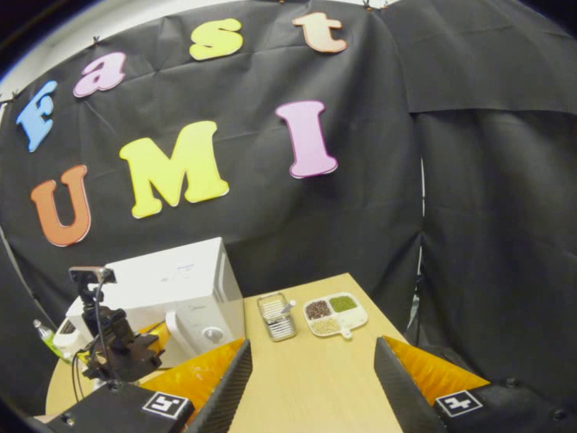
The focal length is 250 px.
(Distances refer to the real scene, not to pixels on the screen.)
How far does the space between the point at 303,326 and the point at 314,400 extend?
254 mm

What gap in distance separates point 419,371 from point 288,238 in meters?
0.796

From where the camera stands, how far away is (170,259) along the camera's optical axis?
0.614m

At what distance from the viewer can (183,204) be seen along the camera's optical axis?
2.575ft

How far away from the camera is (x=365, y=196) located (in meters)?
0.866

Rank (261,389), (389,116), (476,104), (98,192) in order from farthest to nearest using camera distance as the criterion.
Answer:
(389,116) → (98,192) → (476,104) → (261,389)

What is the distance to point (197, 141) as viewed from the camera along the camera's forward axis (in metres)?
0.749

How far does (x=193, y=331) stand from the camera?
0.435 meters

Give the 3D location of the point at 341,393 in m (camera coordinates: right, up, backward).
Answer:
(0.103, -0.396, -0.362)

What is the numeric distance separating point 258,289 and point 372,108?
880 millimetres

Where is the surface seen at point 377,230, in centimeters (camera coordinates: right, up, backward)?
(34.2, -5.5, -90.0)

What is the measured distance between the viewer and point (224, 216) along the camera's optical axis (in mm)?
826

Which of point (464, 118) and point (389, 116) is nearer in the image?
point (464, 118)

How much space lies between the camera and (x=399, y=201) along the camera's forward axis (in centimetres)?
85.8

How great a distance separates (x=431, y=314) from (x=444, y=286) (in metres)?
0.220

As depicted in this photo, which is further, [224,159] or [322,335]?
[224,159]

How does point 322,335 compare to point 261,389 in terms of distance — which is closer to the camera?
point 261,389

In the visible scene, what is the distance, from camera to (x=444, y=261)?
0.799 metres

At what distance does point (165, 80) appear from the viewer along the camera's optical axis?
65.1cm

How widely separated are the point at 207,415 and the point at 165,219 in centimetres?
82.4

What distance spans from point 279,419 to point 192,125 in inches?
36.83

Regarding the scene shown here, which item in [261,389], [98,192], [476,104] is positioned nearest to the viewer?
[261,389]

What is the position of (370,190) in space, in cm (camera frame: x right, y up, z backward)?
(29.7, 11.5, -85.9)
